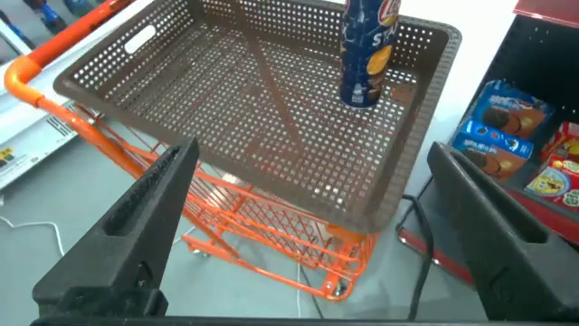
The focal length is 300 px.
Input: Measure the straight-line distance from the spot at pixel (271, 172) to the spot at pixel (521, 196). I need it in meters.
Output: 0.584
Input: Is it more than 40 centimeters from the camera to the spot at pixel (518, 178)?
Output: Yes
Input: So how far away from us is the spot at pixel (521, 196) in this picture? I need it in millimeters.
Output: 642
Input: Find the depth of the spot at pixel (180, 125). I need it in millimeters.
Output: 477
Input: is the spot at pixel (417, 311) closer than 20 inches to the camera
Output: No
